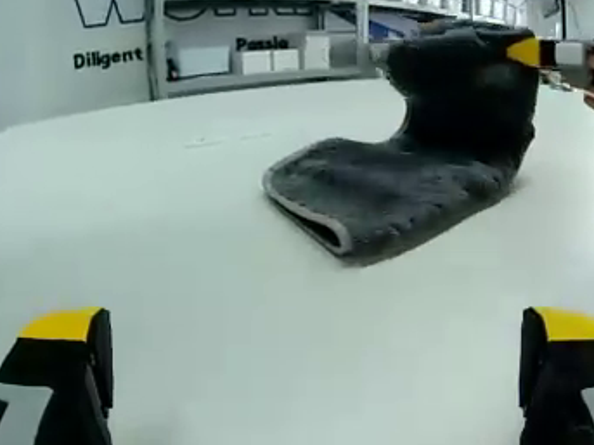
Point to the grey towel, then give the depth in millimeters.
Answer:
[402, 180], 294 millimeters

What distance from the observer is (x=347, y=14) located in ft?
9.802

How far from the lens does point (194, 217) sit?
0.316m

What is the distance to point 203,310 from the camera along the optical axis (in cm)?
20.7

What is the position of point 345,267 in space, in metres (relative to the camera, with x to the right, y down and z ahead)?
(0.032, 0.030, 0.243)

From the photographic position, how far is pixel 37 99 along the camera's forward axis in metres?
2.032

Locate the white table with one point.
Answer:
[186, 310]

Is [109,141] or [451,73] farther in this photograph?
[109,141]

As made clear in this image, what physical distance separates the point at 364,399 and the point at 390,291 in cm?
8.2

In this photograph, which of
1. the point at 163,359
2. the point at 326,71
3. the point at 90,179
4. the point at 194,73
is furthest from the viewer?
the point at 326,71

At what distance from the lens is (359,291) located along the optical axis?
21.9 cm

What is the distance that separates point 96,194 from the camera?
0.366 metres

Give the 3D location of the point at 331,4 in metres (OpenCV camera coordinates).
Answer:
(0.298, -1.913, 2.826)

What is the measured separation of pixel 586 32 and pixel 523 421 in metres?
7.342

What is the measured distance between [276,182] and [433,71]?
0.200 meters

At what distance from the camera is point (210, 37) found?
254.7 cm

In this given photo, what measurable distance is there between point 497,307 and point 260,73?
2518 millimetres

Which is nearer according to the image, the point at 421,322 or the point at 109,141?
the point at 421,322

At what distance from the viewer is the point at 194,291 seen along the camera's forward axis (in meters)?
0.222
